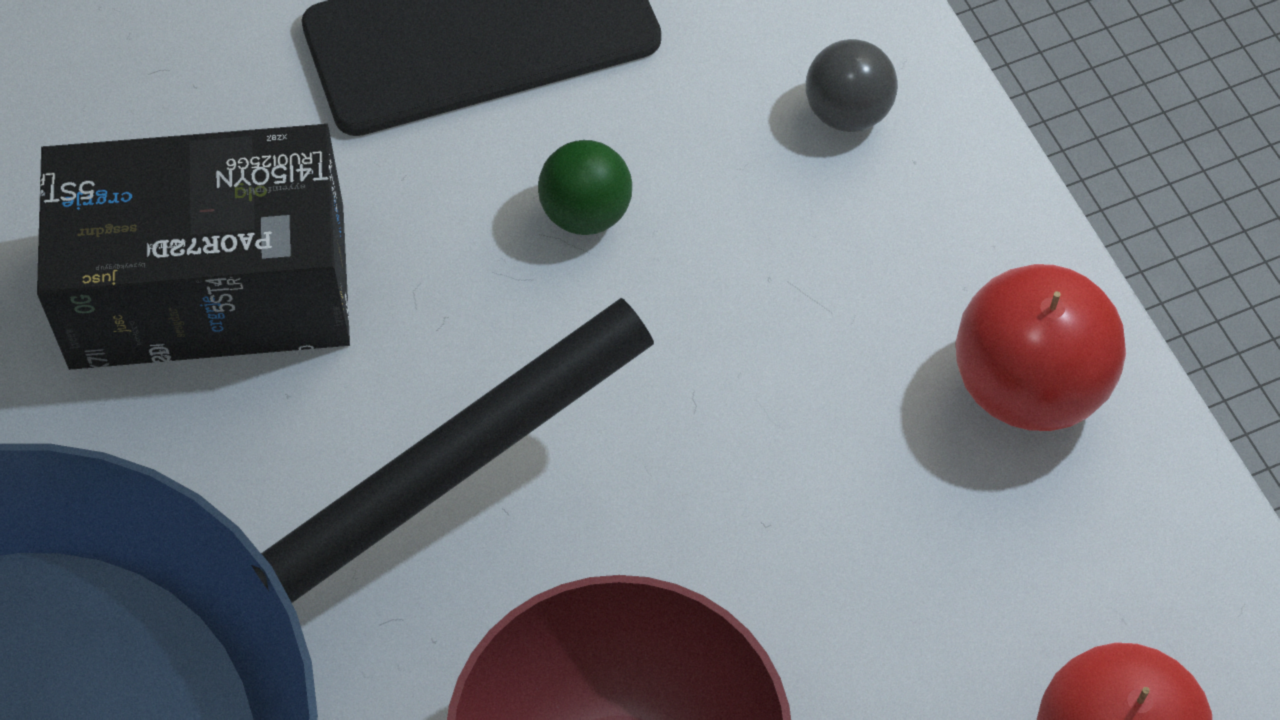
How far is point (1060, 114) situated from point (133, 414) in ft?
4.063

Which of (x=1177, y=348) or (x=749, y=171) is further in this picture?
(x=1177, y=348)

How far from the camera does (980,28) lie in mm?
2057

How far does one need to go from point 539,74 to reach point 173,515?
0.265 m

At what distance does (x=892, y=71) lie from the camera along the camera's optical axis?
0.988m

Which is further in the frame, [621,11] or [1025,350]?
[621,11]

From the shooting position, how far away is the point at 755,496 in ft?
3.026

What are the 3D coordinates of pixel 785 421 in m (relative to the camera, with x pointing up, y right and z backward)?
(-0.025, 0.059, -0.939)

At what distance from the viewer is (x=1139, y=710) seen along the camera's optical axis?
81.7 cm

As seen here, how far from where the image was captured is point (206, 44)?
103.1 cm

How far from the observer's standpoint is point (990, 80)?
102.5 centimetres

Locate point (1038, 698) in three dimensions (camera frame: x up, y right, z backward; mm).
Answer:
(-129, 152, -881)

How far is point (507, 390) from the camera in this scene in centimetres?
87.1

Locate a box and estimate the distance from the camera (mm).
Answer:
(193, 246), 906 mm

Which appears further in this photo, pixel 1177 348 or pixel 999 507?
pixel 1177 348

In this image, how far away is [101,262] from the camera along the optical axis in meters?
0.902

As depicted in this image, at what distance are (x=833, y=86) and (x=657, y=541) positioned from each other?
8.40 inches

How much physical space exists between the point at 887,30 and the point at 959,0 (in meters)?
1.064
